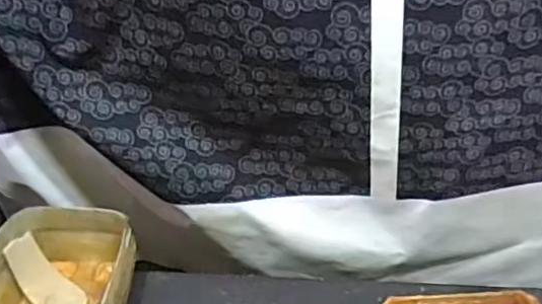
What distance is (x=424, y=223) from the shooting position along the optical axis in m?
0.731

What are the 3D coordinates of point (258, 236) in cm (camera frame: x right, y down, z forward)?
(-1.5, 10.3, 75.8)

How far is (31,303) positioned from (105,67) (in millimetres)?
266

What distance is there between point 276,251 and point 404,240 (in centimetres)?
15.6

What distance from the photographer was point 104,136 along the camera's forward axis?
70.0 centimetres

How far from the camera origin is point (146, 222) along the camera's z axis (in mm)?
877

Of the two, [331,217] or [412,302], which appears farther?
[331,217]

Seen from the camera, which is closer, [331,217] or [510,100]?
[510,100]

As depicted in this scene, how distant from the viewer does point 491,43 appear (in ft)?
1.976

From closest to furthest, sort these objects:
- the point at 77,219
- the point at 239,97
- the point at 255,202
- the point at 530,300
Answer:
the point at 530,300, the point at 77,219, the point at 239,97, the point at 255,202

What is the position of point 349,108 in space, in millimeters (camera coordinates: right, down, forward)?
(81, -43, 659)

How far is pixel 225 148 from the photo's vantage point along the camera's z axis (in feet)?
2.370

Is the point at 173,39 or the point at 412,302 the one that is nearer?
the point at 412,302

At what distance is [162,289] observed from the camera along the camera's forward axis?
22.79 inches

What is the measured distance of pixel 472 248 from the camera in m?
0.777

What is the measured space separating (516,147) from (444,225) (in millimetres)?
124

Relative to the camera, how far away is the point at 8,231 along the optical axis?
577 millimetres

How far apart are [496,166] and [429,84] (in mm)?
140

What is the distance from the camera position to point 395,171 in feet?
2.270

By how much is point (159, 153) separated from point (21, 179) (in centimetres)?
21.0

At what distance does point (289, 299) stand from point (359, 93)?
22.1 cm

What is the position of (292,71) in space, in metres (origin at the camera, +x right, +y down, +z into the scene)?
(0.022, -0.078, 0.638)

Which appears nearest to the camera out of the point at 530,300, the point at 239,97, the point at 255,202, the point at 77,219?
the point at 530,300
